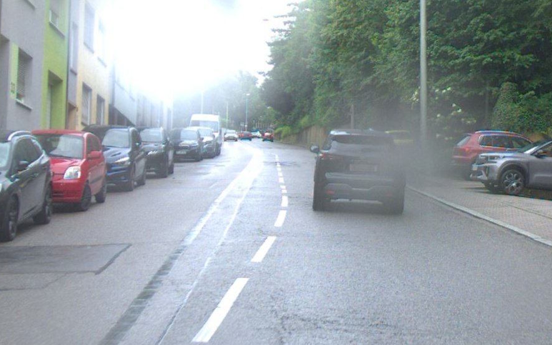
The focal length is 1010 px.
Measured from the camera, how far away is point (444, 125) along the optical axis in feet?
127

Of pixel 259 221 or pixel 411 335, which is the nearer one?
pixel 411 335

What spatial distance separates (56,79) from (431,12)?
15236 mm

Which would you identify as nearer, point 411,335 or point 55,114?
point 411,335

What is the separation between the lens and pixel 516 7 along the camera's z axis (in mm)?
37463

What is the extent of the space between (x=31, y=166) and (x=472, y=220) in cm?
792

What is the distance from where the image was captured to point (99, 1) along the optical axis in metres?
39.4

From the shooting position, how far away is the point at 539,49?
4493cm

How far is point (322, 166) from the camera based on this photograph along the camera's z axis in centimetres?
1907

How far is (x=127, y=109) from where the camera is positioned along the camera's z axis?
46.8 m

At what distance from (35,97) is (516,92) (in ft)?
58.8

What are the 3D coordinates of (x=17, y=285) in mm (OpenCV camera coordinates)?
(-2573, 1073, 10442)

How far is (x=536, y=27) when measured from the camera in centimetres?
3751

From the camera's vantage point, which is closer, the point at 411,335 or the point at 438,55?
the point at 411,335

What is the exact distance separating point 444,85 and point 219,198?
18.1m

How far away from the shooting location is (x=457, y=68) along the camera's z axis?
38.8 meters

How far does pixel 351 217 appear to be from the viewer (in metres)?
18.6

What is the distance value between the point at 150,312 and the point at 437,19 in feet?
105

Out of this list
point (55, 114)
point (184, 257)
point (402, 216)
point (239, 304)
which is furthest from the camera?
point (55, 114)

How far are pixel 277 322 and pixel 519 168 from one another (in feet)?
64.0

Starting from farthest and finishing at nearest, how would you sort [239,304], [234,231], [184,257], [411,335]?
[234,231] > [184,257] > [239,304] > [411,335]

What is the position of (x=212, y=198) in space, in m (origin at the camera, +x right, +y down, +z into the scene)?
(-1.39, 0.55, 22.72)

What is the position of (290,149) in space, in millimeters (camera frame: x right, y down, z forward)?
(276, -424, 19208)
